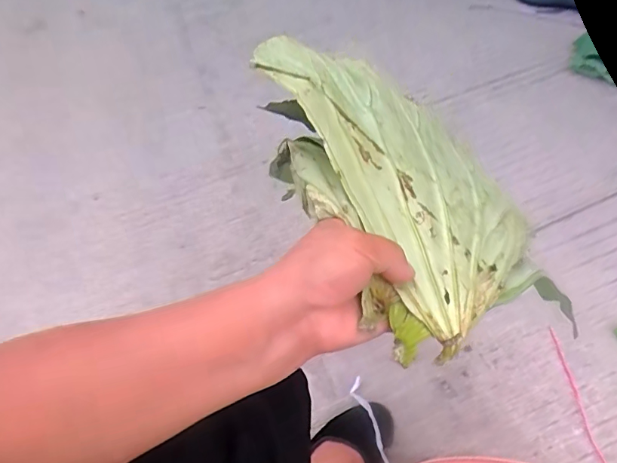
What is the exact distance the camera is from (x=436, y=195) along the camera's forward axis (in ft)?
1.17

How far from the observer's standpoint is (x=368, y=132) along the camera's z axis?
1.200ft

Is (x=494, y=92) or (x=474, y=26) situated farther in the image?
(x=474, y=26)

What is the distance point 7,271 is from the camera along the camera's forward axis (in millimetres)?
994

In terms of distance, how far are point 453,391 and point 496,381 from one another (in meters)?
0.07

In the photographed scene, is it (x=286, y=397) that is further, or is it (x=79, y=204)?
(x=79, y=204)

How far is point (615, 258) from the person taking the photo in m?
0.83

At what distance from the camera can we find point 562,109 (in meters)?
1.07

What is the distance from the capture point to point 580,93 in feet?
3.62

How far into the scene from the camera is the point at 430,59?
130.1 centimetres

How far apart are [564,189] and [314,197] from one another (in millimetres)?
781

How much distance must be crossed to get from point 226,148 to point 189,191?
13.5cm

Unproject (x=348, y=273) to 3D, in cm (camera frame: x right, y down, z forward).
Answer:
(2.2, 2.3, 26.6)

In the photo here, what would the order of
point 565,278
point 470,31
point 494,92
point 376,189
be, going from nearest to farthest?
point 376,189 < point 565,278 < point 494,92 < point 470,31

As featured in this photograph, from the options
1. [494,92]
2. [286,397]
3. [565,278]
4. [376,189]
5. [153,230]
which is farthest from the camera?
[494,92]

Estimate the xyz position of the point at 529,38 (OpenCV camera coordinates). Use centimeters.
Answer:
(64.1, -56.0, 138.9)

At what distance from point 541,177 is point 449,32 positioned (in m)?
0.61

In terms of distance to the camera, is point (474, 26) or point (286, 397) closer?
point (286, 397)

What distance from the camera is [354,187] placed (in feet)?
1.06

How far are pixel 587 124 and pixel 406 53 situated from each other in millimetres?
465

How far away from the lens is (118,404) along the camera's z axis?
0.25 meters

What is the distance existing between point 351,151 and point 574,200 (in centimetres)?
74.1

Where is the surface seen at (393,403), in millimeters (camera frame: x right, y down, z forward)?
(127, 257, 720)
